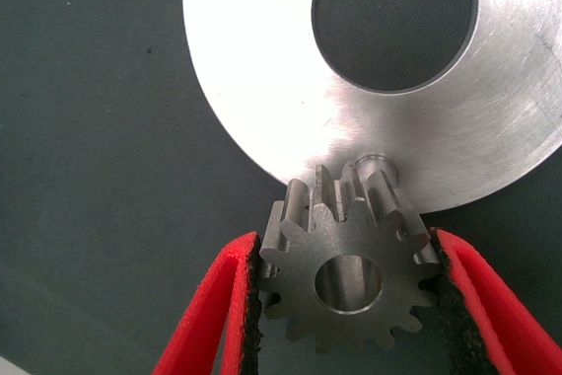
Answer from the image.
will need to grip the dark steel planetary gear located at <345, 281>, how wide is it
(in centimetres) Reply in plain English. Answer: A gripper closing on the dark steel planetary gear located at <345, 281> needs an opening of about 3.8 cm.
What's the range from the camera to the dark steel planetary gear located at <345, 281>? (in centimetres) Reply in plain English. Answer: The z-distance from the camera to the dark steel planetary gear located at <345, 281> is 9.2 cm.
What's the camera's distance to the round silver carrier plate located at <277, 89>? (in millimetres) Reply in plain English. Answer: From where the picture was taken, the round silver carrier plate located at <277, 89> is about 132 mm away.
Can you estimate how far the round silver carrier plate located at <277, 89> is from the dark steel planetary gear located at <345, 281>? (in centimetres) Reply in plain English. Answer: A string stretched from the dark steel planetary gear located at <345, 281> to the round silver carrier plate located at <277, 89> would measure 7.0 cm.
